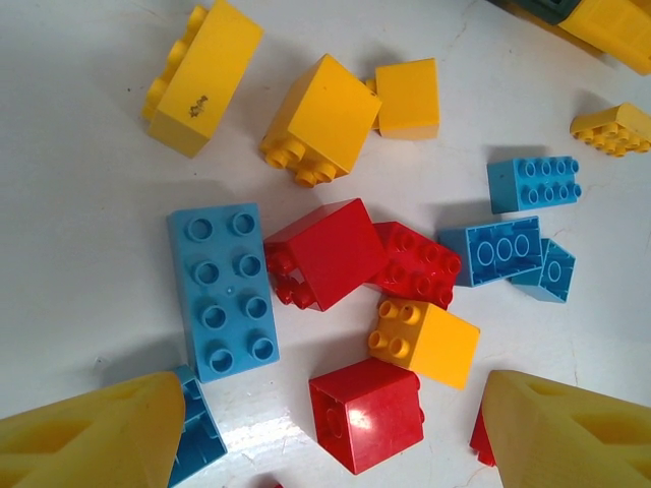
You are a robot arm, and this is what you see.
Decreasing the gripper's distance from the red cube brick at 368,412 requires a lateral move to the right.
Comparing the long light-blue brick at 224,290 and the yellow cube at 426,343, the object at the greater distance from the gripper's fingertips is the yellow cube.
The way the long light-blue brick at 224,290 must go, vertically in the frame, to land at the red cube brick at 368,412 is down.
